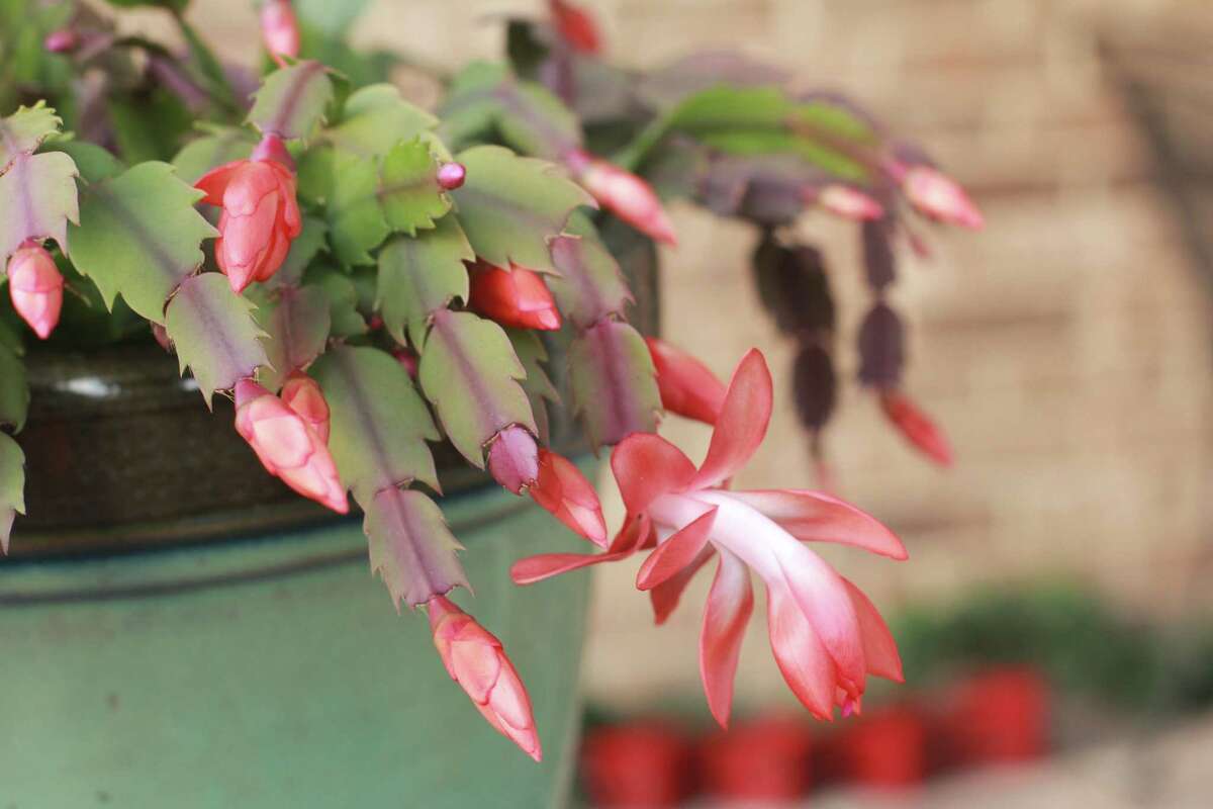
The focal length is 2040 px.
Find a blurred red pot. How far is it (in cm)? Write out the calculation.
Position in the image: (758, 760)
Edge pixels: (700, 772), (809, 751)
Size in the image = sqrt((809 - 700)^2 + (772 - 751)^2) = 111 px
Physical size: about 9.5 cm
Depth = focal length * physical size / size in the image = 2040 * 9.5 / 111 = 174.6 cm
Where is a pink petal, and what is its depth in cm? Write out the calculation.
Position in the image: (824, 519)
Edge pixels: (730, 492), (904, 546)
Size in the image = sqrt((904 - 730)^2 + (546 - 492)^2) = 182 px
Physical size: about 4.0 cm
Depth = focal length * physical size / size in the image = 2040 * 4.0 / 182 = 44.8 cm
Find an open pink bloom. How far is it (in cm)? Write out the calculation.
Position in the image: (747, 543)
Edge pixels: (627, 438), (893, 679)
Size in the image = sqrt((893 - 627)^2 + (679 - 438)^2) = 359 px
Physical size: about 7.8 cm
Depth = focal length * physical size / size in the image = 2040 * 7.8 / 359 = 44.3 cm
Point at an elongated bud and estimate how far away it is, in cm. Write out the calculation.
Position in the image: (484, 673)
Edge pixels: (432, 598), (542, 758)
Size in the image = sqrt((542 - 432)^2 + (758 - 598)^2) = 194 px
Physical size: about 4.0 cm
Depth = focal length * physical size / size in the image = 2040 * 4.0 / 194 = 42.1 cm
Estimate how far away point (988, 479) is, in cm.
191.1
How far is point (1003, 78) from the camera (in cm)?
182.9
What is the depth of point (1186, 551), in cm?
202.2
